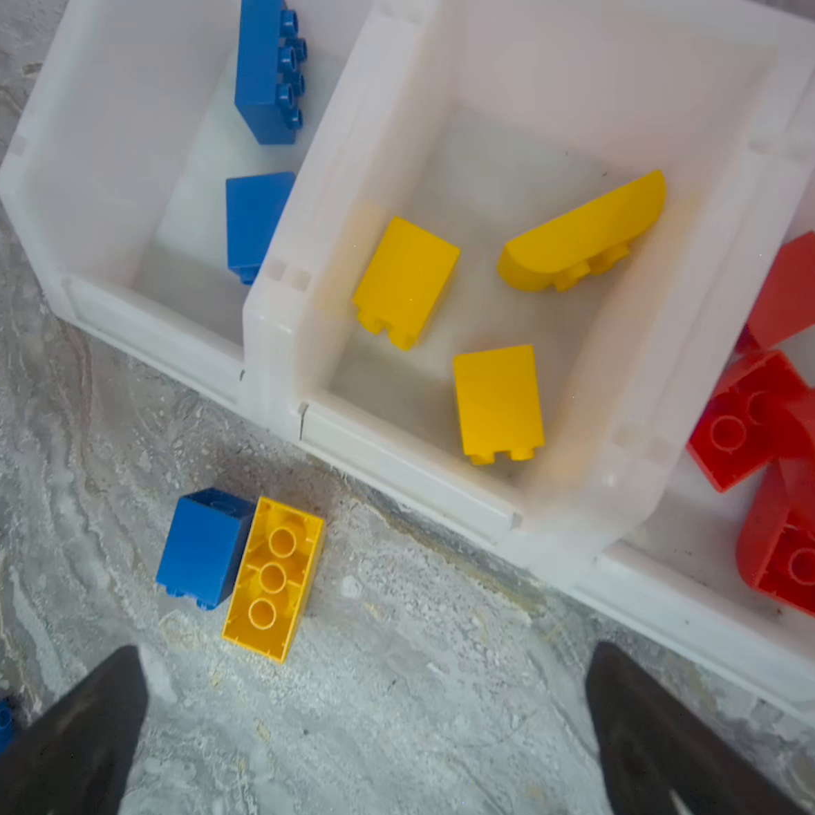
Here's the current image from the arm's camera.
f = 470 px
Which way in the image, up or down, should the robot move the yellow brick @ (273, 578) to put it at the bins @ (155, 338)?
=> up
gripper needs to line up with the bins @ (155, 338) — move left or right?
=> left
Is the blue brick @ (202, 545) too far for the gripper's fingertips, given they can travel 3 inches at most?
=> yep
